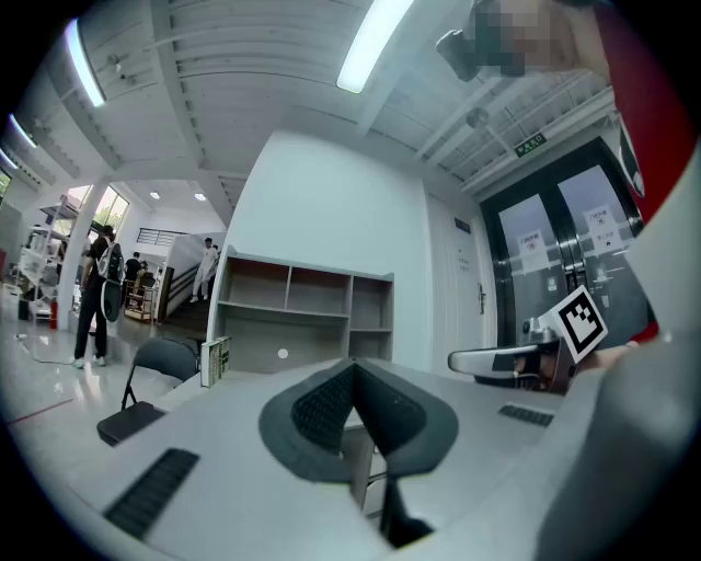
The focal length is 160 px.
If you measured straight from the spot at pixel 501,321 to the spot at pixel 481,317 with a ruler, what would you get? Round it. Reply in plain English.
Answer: From the spot at pixel 501,321 to the spot at pixel 481,317 it is 0.4 meters.
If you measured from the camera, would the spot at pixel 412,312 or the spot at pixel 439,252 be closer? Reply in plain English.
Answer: Between the spot at pixel 412,312 and the spot at pixel 439,252, the one that comes first in depth is the spot at pixel 412,312.
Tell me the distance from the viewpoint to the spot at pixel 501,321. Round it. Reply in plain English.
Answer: Looking through the camera, the spot at pixel 501,321 is about 1.5 meters away.
